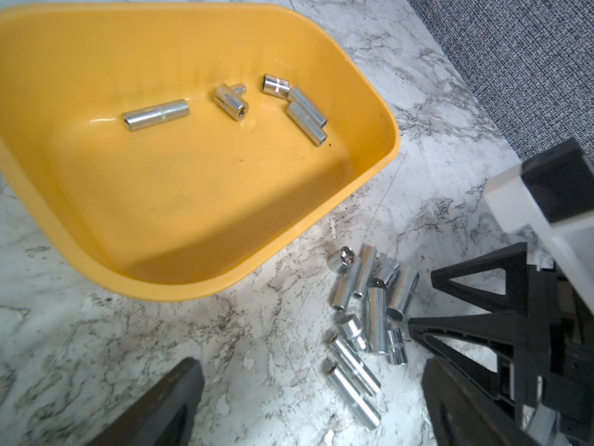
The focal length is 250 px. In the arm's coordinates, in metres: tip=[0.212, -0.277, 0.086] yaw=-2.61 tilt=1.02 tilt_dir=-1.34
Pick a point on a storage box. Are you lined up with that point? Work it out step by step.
Storage box: pixel (175, 193)
Going straight down, the gripper lands at: (256, 367)
Gap right in the image ≈ -0.068 m
Gap up in the image ≈ 0.099 m
Image right, in the arm's axes = (cos(yaw), sin(yaw)) = (cos(-2.61), sin(-2.61)) = (-0.862, -0.507)
Image up, in the arm's axes = (-sin(yaw), cos(yaw)) = (0.507, -0.862)
Move = gap right × image right + gap up × image up = -0.068 × (-0.862, -0.507) + 0.099 × (0.507, -0.862) = (0.109, -0.051) m
New position = tip + move = (0.212, -0.277) + (0.109, -0.051) = (0.321, -0.328) m
Distance to move = √(0.109² + (-0.051)²) = 0.120 m
Lined up (within 0.02 m)? 0.120 ≥ 0.02, so no
